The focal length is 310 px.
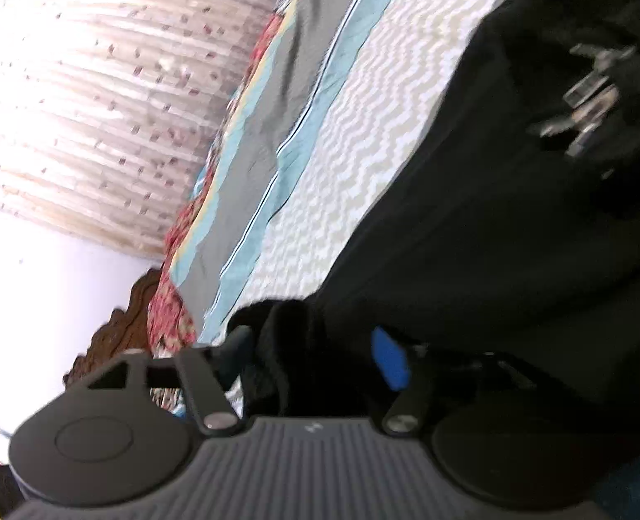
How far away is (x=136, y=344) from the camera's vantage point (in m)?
1.240

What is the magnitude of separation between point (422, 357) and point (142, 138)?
147.7cm

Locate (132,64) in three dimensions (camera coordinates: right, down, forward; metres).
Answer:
(-0.771, -0.805, 0.906)

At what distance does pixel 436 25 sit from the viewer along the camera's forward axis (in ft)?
0.585

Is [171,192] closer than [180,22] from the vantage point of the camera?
No

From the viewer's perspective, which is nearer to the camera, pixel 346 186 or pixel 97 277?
pixel 346 186

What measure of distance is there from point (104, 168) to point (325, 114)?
1.406 metres

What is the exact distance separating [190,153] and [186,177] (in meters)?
0.131

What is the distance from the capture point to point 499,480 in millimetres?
37

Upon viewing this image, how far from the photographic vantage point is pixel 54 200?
1.274 meters

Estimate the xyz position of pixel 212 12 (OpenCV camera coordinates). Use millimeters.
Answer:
(-399, -923, 823)

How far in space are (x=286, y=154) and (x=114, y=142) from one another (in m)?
1.212

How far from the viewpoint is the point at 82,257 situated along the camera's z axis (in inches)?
56.18

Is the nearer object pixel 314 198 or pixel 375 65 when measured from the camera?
pixel 375 65

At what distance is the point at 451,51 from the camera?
0.158 m

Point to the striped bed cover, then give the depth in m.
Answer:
(318, 168), 0.357 m

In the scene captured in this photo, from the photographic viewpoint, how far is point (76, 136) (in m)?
1.069

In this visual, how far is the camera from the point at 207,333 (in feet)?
2.338
